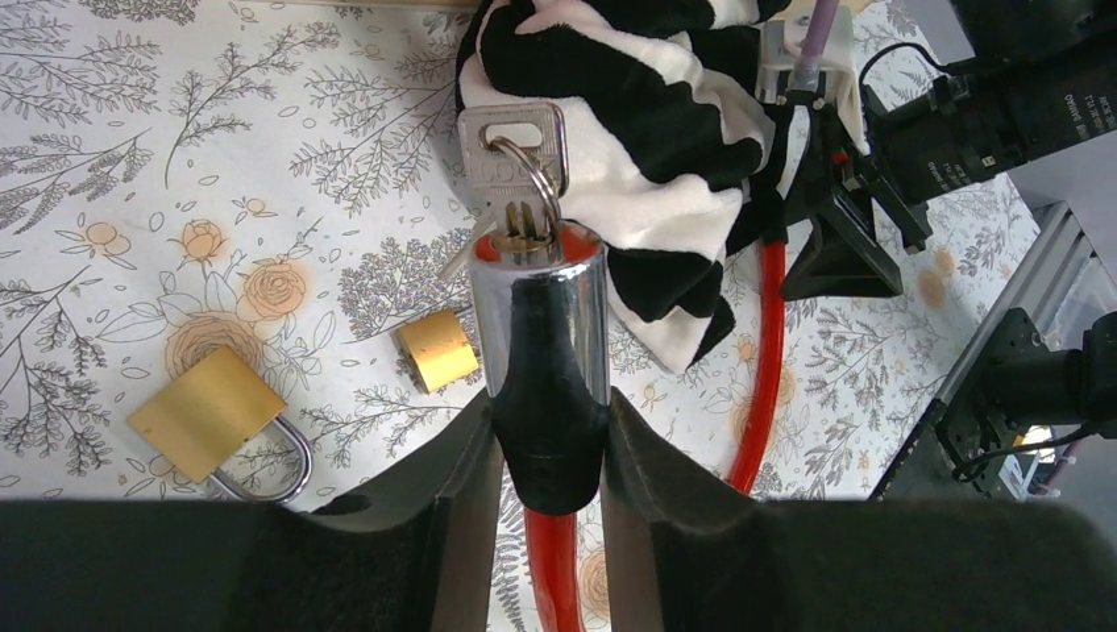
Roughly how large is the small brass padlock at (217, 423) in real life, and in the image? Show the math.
True size: about 7.2 cm
Edge pixels: (174, 380), (292, 498)
Size in pixels = sqrt((292 - 174)^2 + (498 - 380)^2) = 167 px
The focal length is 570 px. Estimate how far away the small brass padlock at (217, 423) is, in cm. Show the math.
Depth = focal length * true size / size in pixels = 570 * 7.2 / 167 = 24.6 cm
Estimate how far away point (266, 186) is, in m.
0.286
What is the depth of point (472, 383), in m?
0.312
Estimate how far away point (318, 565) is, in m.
0.038
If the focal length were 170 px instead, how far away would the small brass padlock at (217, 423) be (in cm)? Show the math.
Depth = focal length * true size / size in pixels = 170 * 7.2 / 167 = 7.3 cm
